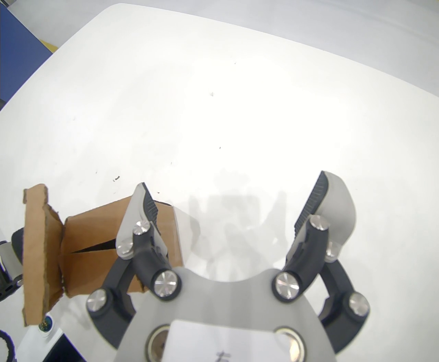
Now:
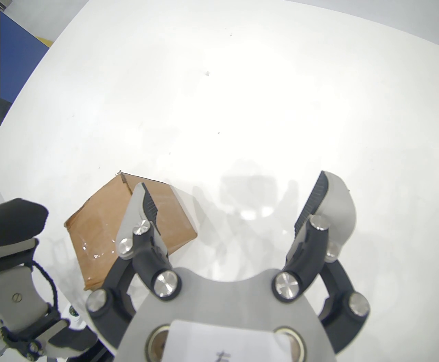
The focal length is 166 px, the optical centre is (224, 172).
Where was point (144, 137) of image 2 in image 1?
[144, 147]
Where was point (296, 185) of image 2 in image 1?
[286, 201]
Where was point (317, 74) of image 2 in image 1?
[306, 106]
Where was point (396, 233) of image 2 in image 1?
[374, 249]
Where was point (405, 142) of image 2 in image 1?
[380, 169]
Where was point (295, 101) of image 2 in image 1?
[287, 127]
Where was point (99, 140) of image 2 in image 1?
[97, 146]
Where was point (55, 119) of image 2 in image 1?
[52, 120]
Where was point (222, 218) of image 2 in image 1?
[216, 229]
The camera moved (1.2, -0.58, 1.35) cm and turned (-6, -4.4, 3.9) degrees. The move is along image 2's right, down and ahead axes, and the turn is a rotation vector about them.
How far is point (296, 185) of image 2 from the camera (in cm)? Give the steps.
Same point in image 1: (286, 201)
Lens distortion: small
With the camera's turn undone = (286, 201) rotated by (6, 4.4, -3.9) degrees = (301, 179)
Disparity in y = 179 - 185 = -6 px, too small to triangulate
Depth ≈ 19.3 cm
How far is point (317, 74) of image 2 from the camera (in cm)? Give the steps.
Same point in image 1: (306, 106)
Lens distortion: small
With the camera's turn undone = (306, 106) rotated by (6, 4.4, -3.9) degrees = (322, 75)
Disparity in x = 322 - 317 = 5 px, too small to triangulate
Depth ≈ 21.7 cm
